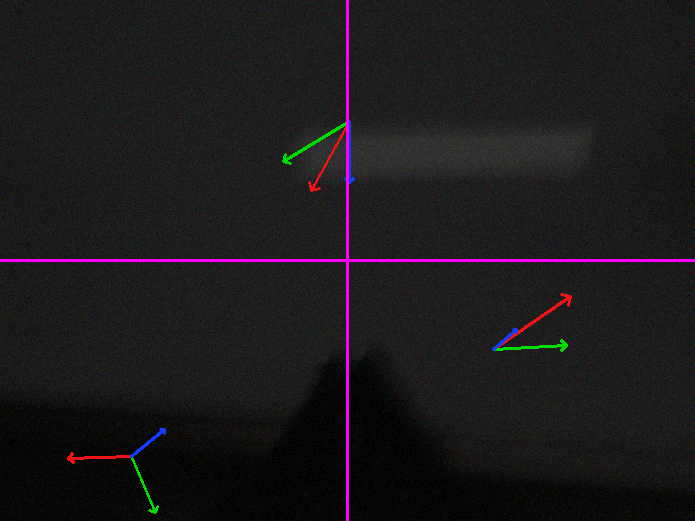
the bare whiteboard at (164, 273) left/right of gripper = left
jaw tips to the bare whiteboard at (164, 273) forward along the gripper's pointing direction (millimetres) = 175
